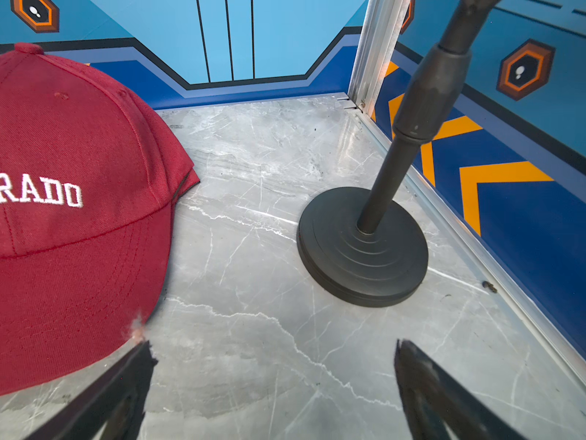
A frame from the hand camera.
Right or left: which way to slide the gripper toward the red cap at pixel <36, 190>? Left!
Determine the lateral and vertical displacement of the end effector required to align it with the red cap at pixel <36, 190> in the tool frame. Move the gripper 15.3 centimeters left and 3.1 centimeters up.
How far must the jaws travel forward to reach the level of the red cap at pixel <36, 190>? 8.4 centimeters in the pointing direction.
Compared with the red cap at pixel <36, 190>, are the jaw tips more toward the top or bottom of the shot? The jaw tips are closer to the bottom edge than the red cap at pixel <36, 190>.
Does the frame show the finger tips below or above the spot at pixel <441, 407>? The finger tips appear above the spot at pixel <441, 407> in the frame.
